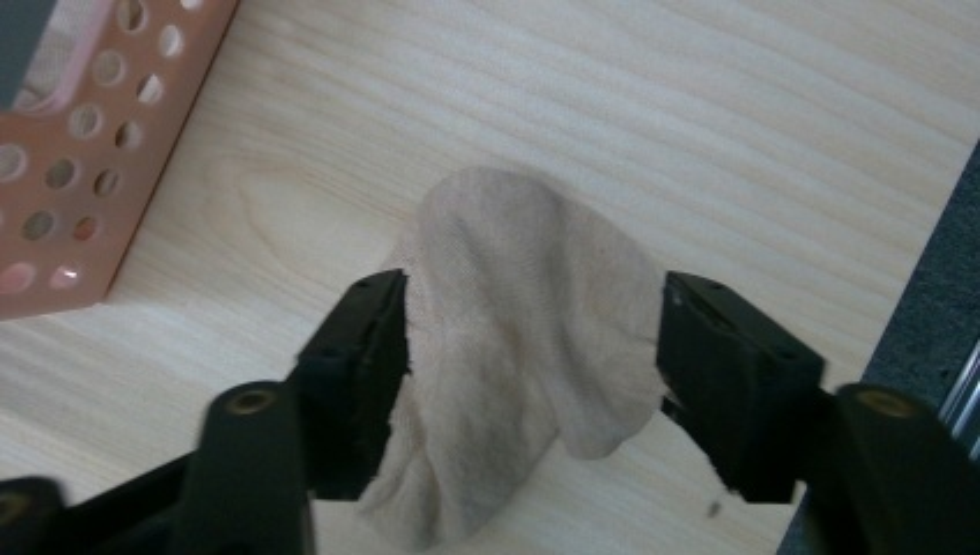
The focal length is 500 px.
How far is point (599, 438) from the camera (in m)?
0.165
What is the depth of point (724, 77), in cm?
16.2
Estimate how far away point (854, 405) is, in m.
0.065
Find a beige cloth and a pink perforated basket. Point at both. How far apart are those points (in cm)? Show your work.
Beige cloth: pixel (535, 285), depth: about 16.2 cm
Pink perforated basket: pixel (86, 146), depth: about 13.1 cm
Gap in the image plane: about 12.7 cm
Depth gap = 16.2 - 13.1 = 3.1 cm
Distance = sqrt(gap in the image plane^2 + depth gap^2) = sqrt(12.7^2 + 3.1^2) = 13.1 cm
